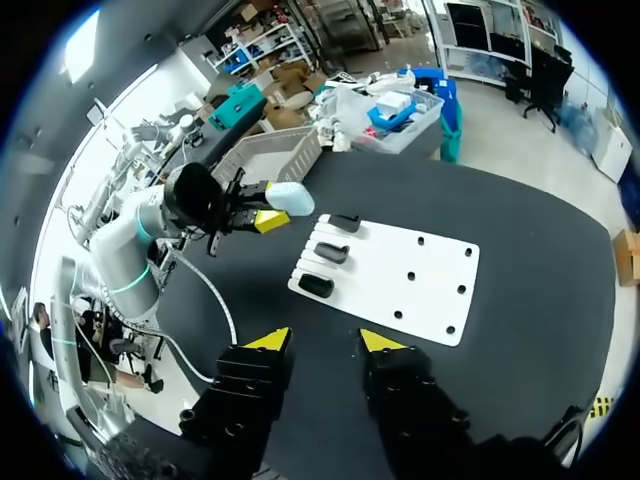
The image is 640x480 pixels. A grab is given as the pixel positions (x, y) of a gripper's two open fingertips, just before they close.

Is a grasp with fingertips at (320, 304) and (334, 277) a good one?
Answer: Yes

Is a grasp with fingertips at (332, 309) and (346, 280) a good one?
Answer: No

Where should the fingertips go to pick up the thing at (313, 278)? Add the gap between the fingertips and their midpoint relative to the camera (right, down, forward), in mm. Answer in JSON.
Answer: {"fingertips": [[314, 302], [325, 274]], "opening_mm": 50, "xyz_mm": [-7, 61, 339]}

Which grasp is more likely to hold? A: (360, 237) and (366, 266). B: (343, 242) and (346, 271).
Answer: B

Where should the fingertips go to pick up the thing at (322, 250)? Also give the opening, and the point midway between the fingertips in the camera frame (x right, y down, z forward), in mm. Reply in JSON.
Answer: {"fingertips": [[329, 268], [341, 244]], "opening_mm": 48, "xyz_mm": [18, 9, 354]}

